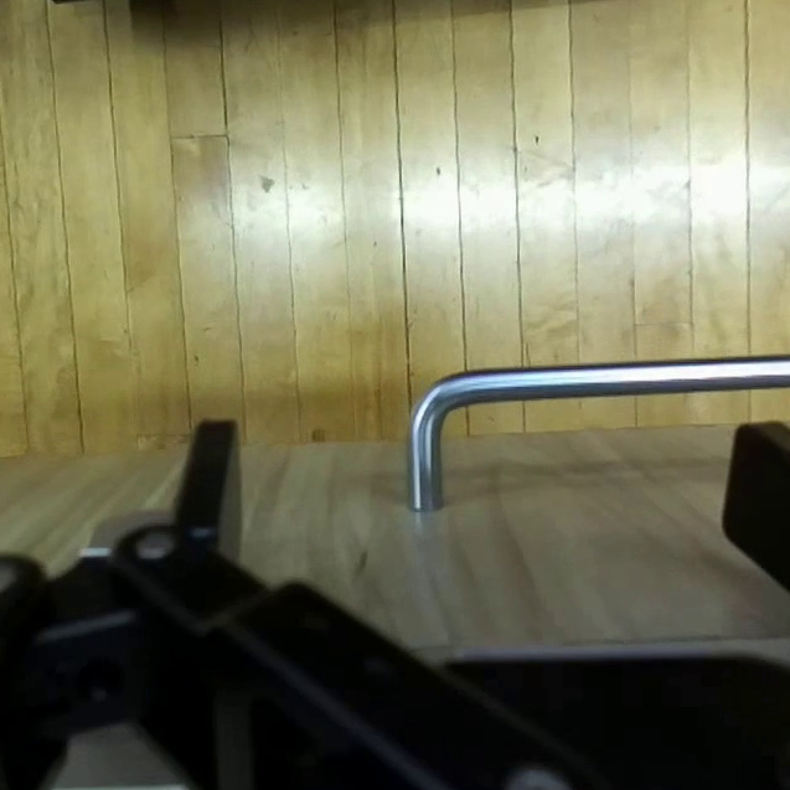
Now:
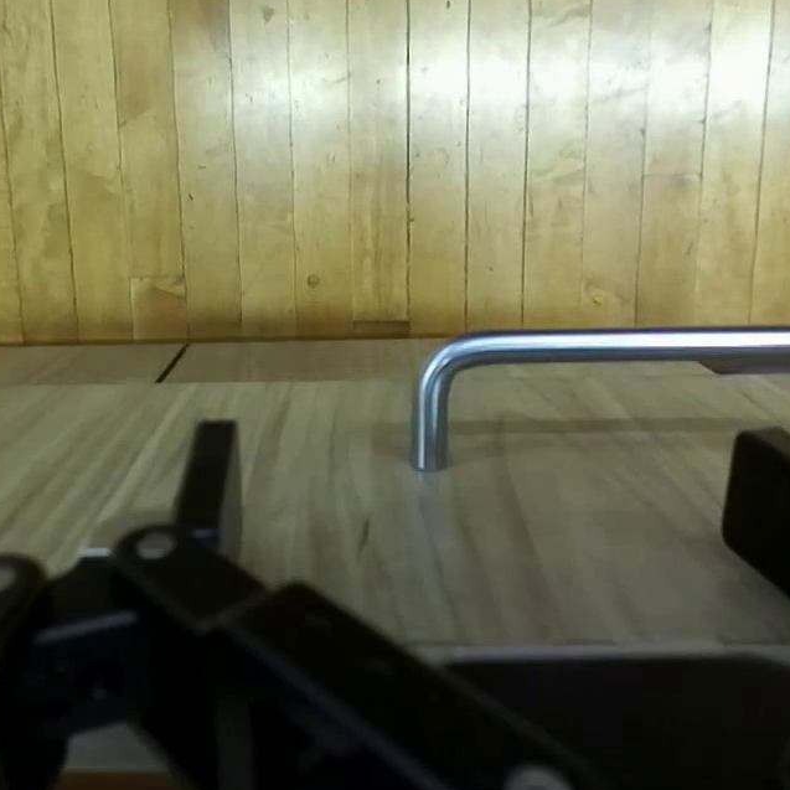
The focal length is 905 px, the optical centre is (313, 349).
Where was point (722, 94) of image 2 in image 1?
[705, 246]
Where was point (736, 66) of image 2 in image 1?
[716, 219]
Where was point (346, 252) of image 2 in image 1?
[349, 406]
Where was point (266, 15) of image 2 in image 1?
[265, 186]
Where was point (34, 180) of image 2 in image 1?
[44, 346]
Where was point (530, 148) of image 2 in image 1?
[523, 301]
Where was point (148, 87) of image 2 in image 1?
[154, 255]
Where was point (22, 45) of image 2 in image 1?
[34, 220]
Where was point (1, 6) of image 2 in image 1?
[14, 185]
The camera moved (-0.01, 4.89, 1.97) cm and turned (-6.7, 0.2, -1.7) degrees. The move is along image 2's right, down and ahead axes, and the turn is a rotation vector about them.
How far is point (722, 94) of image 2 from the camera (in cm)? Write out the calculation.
Same point in image 1: (705, 246)
Lens distortion: small
With the camera's turn undone = (705, 246) rotated by (6.7, -0.2, 1.7) degrees = (713, 149)
Parallax in y = 149 − 94 = 55 px
Pixels from centre = 149 − 349 = -200 px
Depth = (focal length × move down − pixels from centre × move ahead) ÷ parallax = (905 × 4.89 − (-200) × 1.97) ÷ 55 = (4425.45 − (-394)) ÷ 55 = 4819.45 ÷ 55 = 87.6 cm
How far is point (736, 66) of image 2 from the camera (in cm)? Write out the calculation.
Same point in image 1: (716, 219)
Lens distortion: small
With the camera's turn undone = (716, 219) rotated by (6.7, -0.2, 1.7) degrees = (727, 121)
Parallax in y = 121 − 66 = 55 px
Pixels from centre = 121 − 349 = -228 px
Depth = (focal length × move down − pixels from centre × move ahead) ÷ parallax = (905 × 4.89 − (-228) × 1.97) ÷ 55 = (4425.45 − (-449.16)) ÷ 55 = 4874.61 ÷ 55 = 88.6 cm
